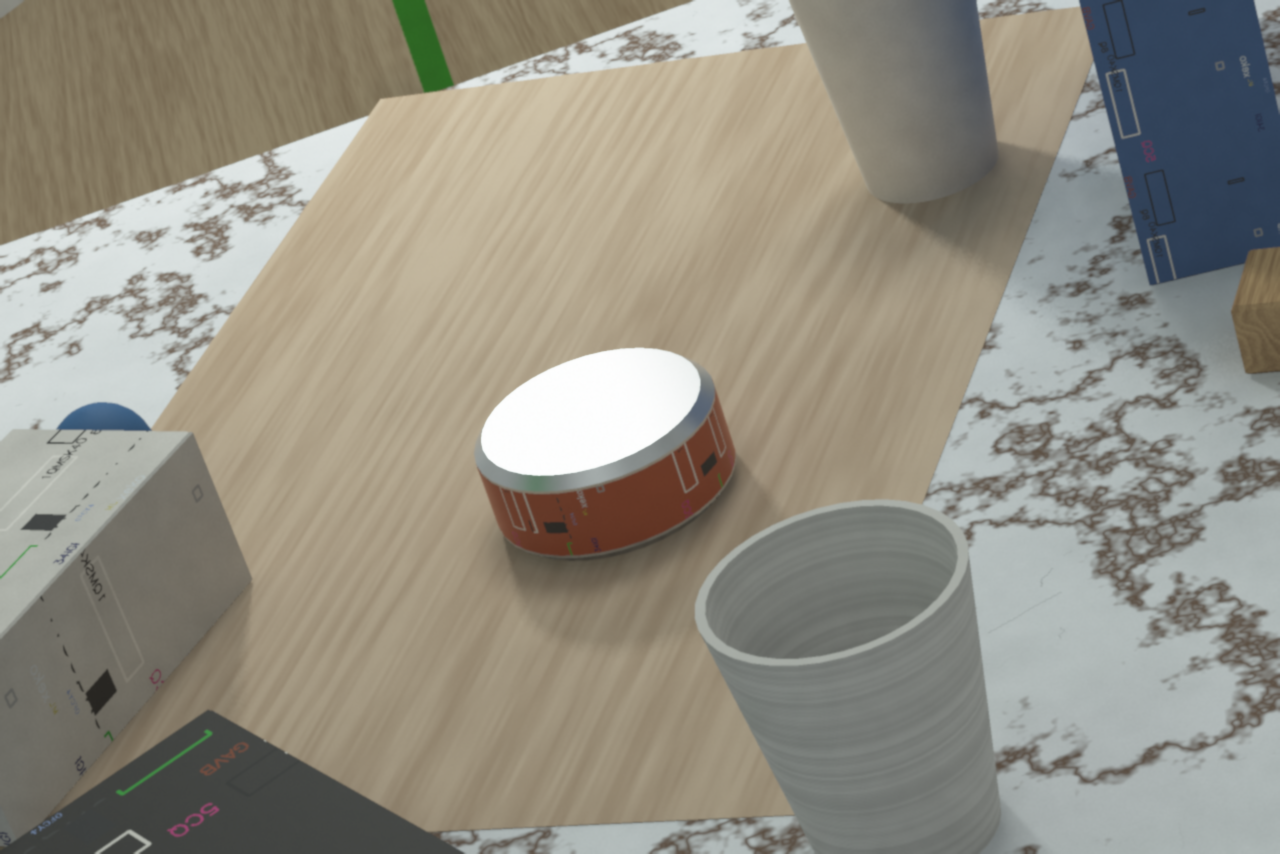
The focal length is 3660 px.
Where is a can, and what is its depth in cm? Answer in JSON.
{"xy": [605, 454], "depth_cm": 120.7}
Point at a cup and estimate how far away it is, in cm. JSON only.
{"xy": [872, 707], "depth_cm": 98.2}
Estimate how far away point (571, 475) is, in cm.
120.3
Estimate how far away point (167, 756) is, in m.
1.140
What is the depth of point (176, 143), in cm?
382.0
